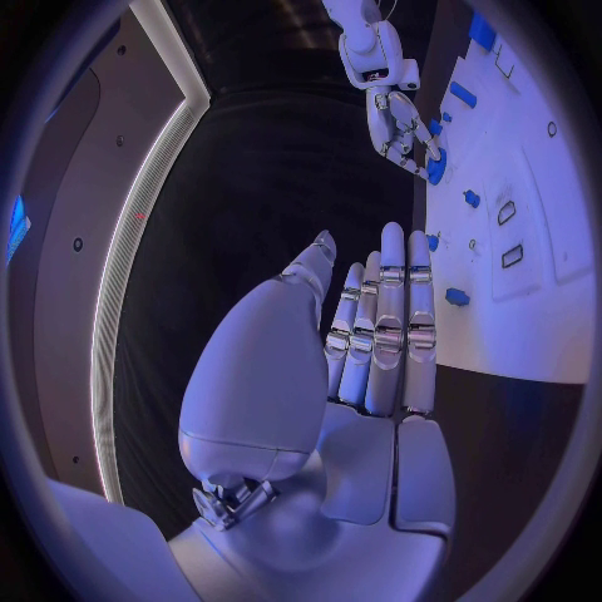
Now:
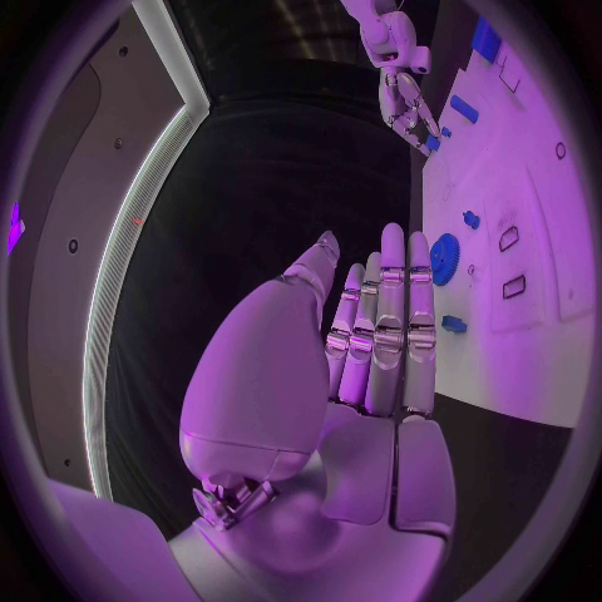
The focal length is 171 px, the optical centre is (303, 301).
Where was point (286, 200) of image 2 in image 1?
[291, 188]
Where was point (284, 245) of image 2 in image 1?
[289, 232]
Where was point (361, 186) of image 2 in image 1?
[365, 173]
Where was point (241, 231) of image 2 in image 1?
[246, 220]
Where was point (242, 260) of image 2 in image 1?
[248, 249]
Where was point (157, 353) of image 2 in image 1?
[164, 345]
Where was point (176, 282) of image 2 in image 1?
[182, 274]
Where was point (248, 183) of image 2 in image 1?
[253, 174]
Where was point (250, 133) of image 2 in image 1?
[252, 125]
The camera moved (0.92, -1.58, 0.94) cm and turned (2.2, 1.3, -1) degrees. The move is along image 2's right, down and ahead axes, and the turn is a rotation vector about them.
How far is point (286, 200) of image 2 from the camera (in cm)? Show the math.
Match in image 1: (291, 188)
Lens distortion: too large to triangulate
Depth ≈ 62.1 cm
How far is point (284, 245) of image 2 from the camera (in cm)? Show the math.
Match in image 1: (289, 232)
Lens distortion: too large to triangulate
Depth ≈ 59.1 cm
